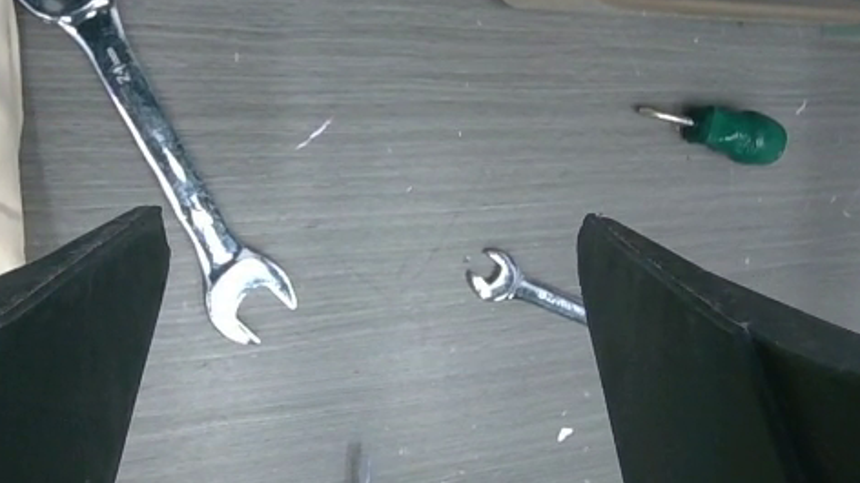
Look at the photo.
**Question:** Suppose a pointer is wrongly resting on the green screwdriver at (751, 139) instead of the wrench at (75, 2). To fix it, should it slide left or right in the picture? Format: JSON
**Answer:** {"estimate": "left"}

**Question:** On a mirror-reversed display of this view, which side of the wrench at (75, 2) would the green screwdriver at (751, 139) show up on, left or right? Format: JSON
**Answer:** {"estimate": "left"}

